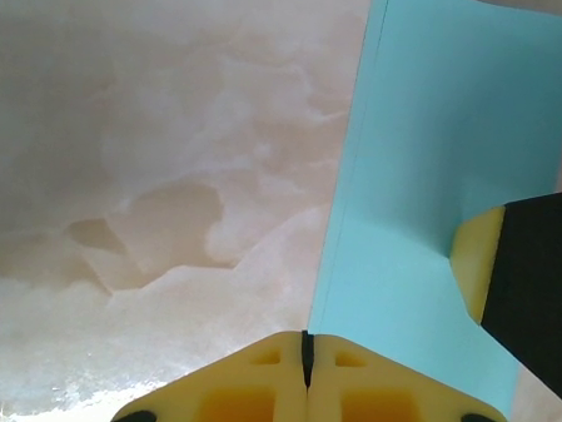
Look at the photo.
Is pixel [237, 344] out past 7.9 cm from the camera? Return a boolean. True
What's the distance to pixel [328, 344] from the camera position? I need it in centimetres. Maybe 8.6 cm.
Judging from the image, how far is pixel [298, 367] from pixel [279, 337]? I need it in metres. Best guess: 0.012 m.
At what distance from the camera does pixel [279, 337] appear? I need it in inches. I'd estimate 3.5 in.
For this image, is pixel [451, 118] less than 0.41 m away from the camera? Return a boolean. True
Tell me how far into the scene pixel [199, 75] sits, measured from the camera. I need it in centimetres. 13.2 cm, roughly.
